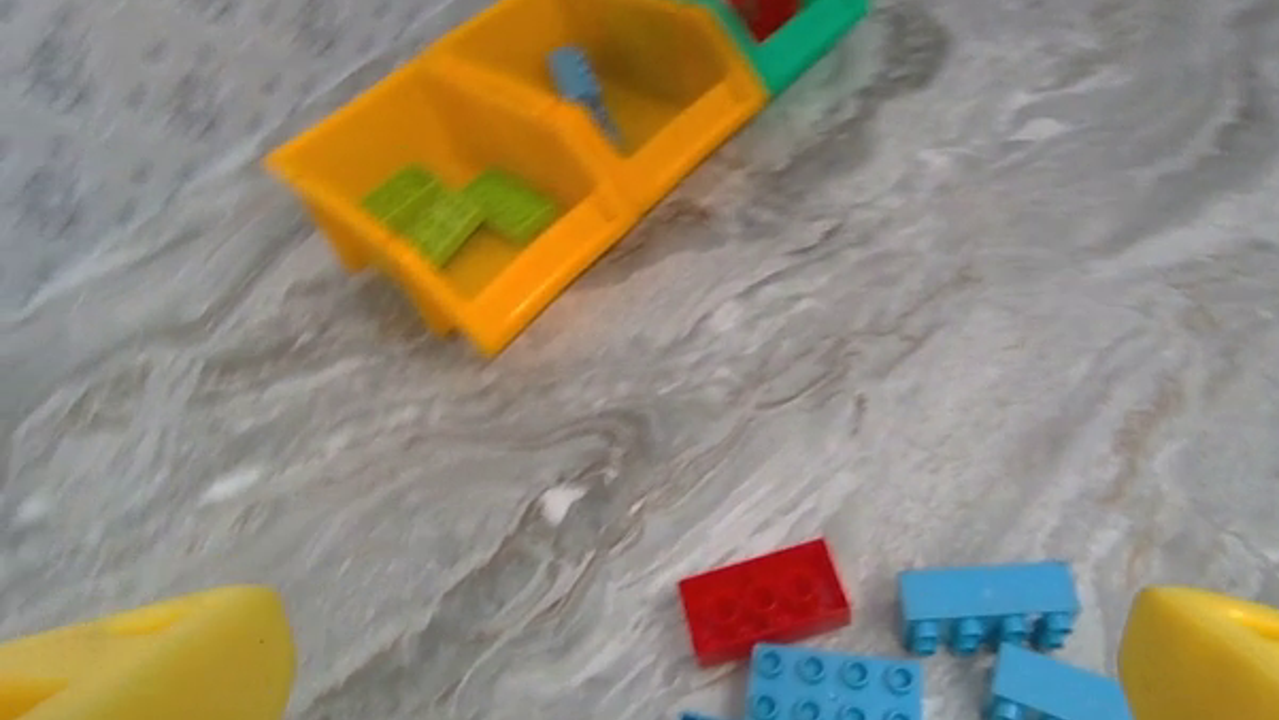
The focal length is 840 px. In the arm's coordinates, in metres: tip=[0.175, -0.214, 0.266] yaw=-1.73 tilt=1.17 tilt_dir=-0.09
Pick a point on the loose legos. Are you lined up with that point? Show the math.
Loose legos: at (835, 695)
Spot straight below the gripper: below the picture
Offset right in the picture: about 0.013 m
Offset up in the picture: about 0.063 m
Picture right, in the arm's axes = (cos(yaw), sin(yaw)) = (cos(-1.73), sin(-1.73)) = (-0.159, -0.987)
Picture up, in the arm's axes = (-sin(yaw), cos(yaw)) = (0.987, -0.159)
Move = offset right * picture right + offset up * picture up = 0.013 * (-0.159, -0.987) + 0.063 * (0.987, -0.159) = (0.060, -0.023) m
Target = tip + move = (0.175, -0.214) + (0.060, -0.023) = (0.235, -0.237) m
Distance to move = sqrt(0.060^2 + (-0.023)^2) = 0.064 m
Lined up (within 0.02 m)? 0.064 >= 0.02, so no
